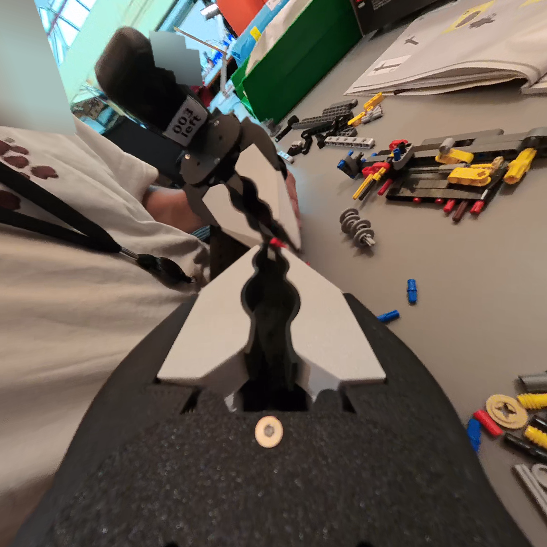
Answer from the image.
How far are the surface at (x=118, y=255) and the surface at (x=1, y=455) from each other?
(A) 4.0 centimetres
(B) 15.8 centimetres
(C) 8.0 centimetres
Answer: (B) 15.8 centimetres
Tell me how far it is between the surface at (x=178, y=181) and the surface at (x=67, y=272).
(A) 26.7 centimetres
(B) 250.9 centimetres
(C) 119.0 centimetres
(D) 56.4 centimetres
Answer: (C) 119.0 centimetres
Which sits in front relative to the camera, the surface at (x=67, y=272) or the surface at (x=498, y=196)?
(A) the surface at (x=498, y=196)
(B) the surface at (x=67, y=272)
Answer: (A) the surface at (x=498, y=196)
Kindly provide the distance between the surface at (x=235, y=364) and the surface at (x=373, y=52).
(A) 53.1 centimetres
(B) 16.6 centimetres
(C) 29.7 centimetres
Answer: (A) 53.1 centimetres
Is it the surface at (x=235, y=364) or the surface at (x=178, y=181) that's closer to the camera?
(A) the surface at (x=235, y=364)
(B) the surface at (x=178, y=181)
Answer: (A) the surface at (x=235, y=364)
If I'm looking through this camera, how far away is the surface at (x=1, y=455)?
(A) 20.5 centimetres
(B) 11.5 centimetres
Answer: (B) 11.5 centimetres
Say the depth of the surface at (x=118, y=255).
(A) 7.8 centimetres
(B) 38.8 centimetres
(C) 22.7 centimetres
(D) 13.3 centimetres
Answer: (C) 22.7 centimetres
